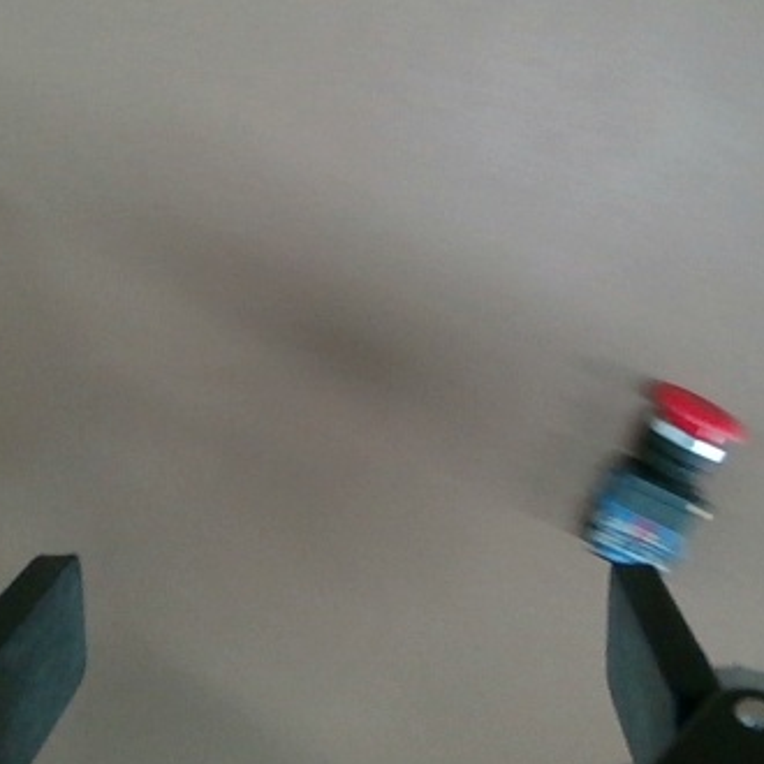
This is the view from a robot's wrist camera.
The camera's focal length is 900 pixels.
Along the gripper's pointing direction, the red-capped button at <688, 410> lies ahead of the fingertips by 209 mm.
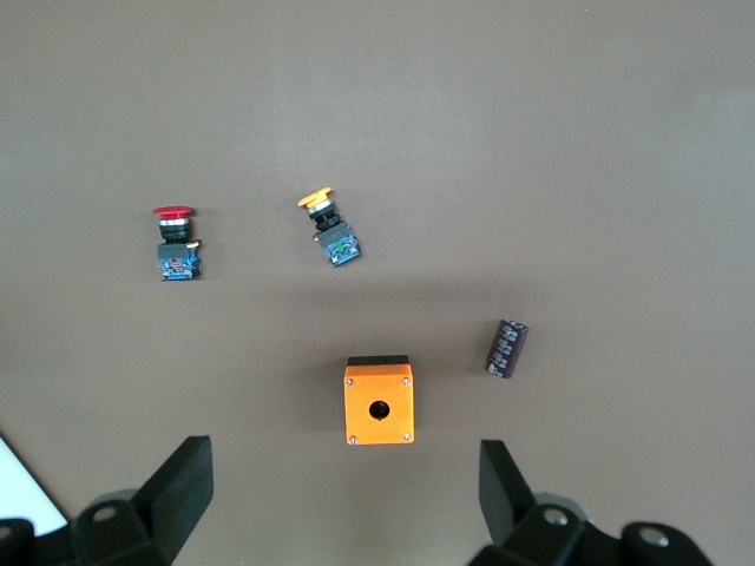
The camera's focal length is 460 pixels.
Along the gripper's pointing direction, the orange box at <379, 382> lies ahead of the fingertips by 306 mm.
